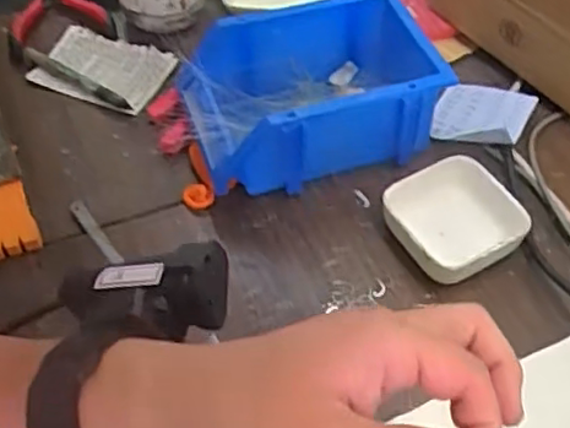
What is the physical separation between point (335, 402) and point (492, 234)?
265 mm

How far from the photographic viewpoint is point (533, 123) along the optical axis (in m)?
0.613

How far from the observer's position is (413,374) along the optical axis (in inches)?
11.68

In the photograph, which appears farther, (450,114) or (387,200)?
(450,114)

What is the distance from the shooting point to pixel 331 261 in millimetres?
533

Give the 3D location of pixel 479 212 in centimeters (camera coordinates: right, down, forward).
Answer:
(13.7, -0.1, 52.7)

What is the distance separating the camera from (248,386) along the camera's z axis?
29.1 centimetres

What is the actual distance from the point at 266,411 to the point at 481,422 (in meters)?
0.083

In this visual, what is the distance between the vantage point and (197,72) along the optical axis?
575mm

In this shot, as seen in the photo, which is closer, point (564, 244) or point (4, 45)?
point (564, 244)

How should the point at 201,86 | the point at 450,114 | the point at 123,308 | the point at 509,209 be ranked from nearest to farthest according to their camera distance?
1. the point at 123,308
2. the point at 509,209
3. the point at 201,86
4. the point at 450,114

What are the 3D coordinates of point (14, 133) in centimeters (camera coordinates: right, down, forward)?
(-20.4, -6.1, 59.6)

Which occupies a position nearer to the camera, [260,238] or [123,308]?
[123,308]

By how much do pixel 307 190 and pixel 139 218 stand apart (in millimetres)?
121

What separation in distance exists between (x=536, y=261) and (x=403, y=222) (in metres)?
0.101

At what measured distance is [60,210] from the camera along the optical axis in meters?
0.548

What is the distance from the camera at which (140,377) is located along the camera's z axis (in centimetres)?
31.3

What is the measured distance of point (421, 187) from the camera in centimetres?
55.0

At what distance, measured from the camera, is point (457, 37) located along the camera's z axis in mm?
687

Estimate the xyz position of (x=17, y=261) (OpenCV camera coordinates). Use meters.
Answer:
(-0.175, 0.031, 0.521)

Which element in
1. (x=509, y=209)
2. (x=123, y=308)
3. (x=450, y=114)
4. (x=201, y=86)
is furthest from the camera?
(x=450, y=114)

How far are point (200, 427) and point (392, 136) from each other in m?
0.323

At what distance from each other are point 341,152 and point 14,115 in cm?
25.7
